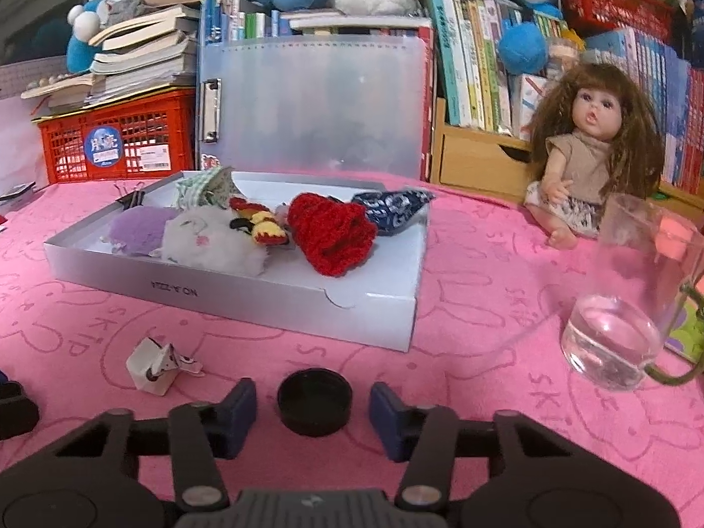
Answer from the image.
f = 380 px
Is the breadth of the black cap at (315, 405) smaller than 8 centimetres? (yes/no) yes
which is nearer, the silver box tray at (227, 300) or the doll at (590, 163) silver box tray
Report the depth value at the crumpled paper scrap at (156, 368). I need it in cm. 16.4
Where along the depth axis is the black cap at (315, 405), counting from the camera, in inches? 6.2
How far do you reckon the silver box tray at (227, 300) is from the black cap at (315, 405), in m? 0.091
